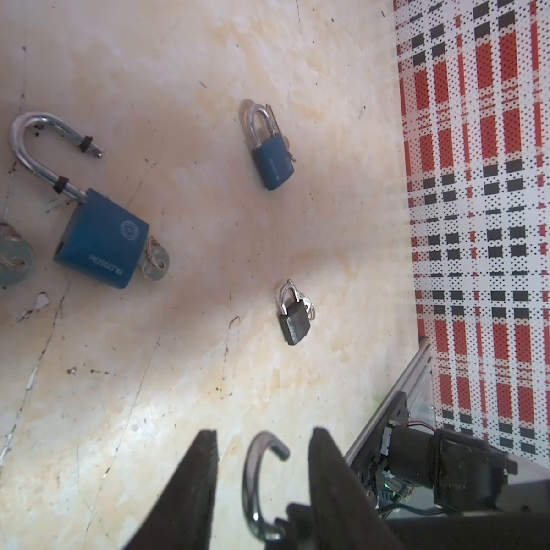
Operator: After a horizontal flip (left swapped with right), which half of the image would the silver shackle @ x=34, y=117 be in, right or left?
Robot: Right
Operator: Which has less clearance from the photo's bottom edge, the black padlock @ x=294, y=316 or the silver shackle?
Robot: The black padlock
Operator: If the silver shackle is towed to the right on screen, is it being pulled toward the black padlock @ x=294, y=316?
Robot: Yes
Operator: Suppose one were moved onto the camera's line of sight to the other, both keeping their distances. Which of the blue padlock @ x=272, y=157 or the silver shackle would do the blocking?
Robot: The silver shackle
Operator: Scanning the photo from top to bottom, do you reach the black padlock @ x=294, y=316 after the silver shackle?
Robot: Yes
